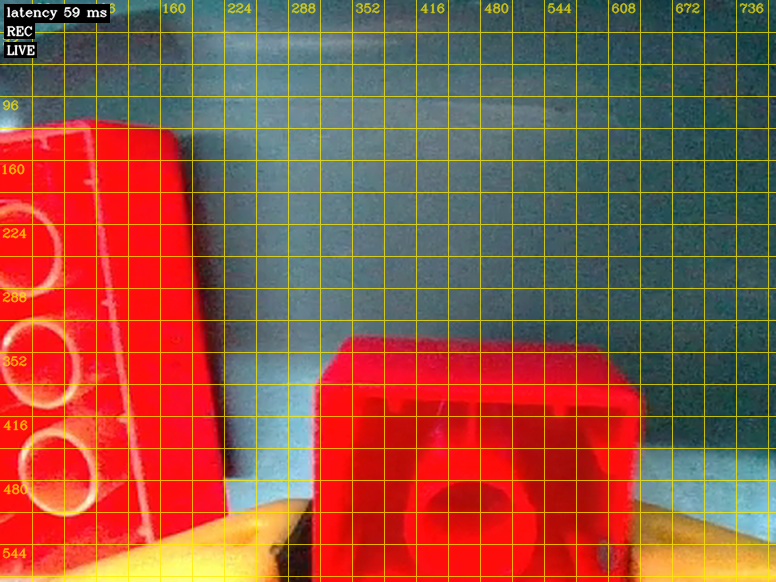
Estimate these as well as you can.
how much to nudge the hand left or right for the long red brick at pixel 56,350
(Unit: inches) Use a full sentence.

The lateral shift required before the jaws line up with the long red brick at pixel 56,350 is 2 inches to the left.

